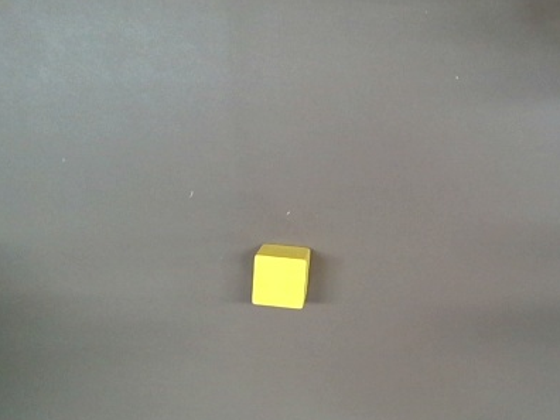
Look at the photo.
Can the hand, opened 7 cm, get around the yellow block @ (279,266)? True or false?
True.
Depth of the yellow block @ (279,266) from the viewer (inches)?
Approximately 21 in.
